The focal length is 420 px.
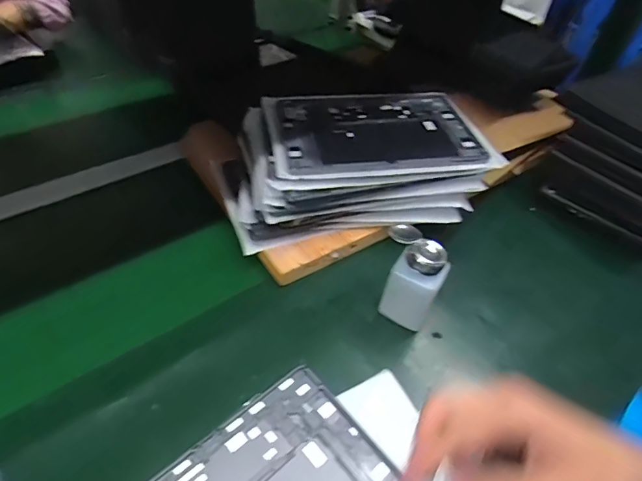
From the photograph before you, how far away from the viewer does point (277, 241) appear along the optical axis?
529 mm

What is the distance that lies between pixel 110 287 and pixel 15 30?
75.2 cm

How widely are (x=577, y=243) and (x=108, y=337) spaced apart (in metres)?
0.783

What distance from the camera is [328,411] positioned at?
41.8cm

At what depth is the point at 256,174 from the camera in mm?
530

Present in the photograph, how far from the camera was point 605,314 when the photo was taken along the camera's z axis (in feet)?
2.973

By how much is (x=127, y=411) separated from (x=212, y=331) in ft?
0.523

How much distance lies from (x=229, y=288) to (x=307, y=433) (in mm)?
228

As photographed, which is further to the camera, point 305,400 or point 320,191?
point 320,191

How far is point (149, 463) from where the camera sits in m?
0.386

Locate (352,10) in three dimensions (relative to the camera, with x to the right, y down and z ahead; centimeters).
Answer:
(9.4, -68.4, 126.0)

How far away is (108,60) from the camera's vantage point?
3.524ft

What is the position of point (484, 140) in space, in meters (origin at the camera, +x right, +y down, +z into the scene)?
(0.216, -0.133, 0.560)

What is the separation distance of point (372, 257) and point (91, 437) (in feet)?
1.190

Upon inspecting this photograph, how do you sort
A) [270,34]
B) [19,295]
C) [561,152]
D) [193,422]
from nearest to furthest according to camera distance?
[193,422] < [561,152] < [19,295] < [270,34]

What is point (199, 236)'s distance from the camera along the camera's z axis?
56.6 centimetres

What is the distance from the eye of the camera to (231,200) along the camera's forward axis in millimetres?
577

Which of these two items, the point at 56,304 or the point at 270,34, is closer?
the point at 56,304

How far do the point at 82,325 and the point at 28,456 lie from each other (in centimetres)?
18.0

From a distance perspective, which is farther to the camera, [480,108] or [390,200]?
[480,108]

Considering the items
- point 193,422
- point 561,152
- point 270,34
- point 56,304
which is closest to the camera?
point 193,422

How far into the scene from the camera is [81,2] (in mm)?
979

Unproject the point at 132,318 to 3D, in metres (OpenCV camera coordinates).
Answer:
(-0.246, 0.102, 0.553)
